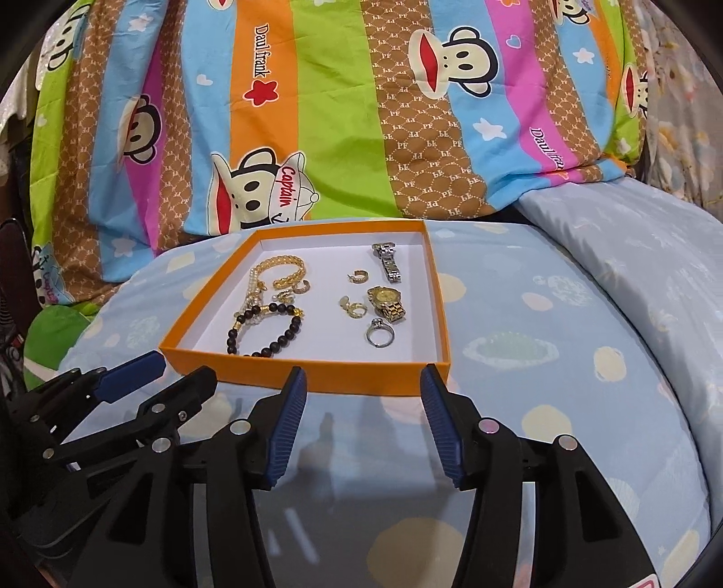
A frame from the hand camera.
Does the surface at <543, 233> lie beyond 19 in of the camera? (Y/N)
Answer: N
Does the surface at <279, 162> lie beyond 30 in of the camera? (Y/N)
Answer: N
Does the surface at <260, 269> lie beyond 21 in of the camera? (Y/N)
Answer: N
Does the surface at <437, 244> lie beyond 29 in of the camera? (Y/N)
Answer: N
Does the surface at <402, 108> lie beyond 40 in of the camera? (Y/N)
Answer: N
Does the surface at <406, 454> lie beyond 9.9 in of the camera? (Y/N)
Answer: N
